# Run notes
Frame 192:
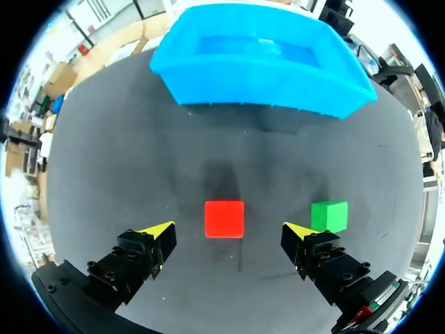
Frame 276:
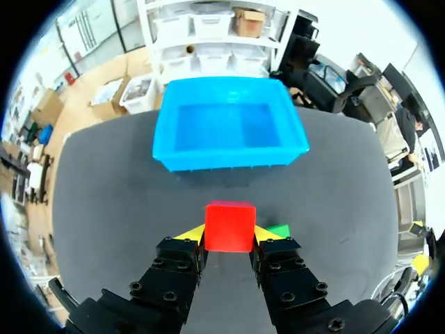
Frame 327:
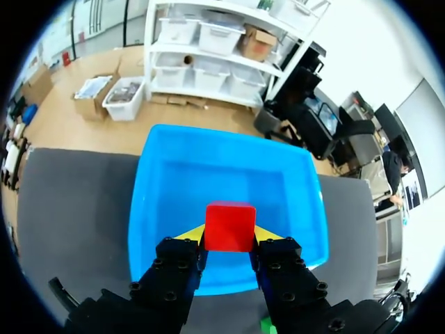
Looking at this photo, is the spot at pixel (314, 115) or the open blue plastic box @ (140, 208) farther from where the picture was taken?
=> the spot at pixel (314, 115)
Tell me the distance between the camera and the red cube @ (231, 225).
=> 9.2 centimeters
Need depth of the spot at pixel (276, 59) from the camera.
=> 94.8 centimeters
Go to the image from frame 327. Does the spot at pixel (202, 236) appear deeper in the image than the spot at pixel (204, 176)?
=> nope
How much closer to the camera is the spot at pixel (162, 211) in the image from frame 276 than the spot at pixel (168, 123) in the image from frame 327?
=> 86.3 centimeters
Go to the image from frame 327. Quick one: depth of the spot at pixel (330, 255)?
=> 22.2 centimeters
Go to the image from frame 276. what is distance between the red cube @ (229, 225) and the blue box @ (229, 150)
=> 11.0 centimeters
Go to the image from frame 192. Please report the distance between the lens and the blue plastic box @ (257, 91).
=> 12.7 centimeters
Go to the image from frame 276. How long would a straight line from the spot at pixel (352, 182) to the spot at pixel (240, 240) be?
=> 35.3 centimeters
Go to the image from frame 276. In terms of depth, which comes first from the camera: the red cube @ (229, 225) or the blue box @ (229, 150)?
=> the red cube
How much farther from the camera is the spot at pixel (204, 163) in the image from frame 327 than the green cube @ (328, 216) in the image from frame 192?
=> 10.4 centimeters
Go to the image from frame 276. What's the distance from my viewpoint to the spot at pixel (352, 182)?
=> 27.4 centimeters
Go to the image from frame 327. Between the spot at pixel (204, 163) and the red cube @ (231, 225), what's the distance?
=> 13.4 centimeters
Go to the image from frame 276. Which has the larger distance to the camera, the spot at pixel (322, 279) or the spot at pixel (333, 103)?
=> the spot at pixel (333, 103)
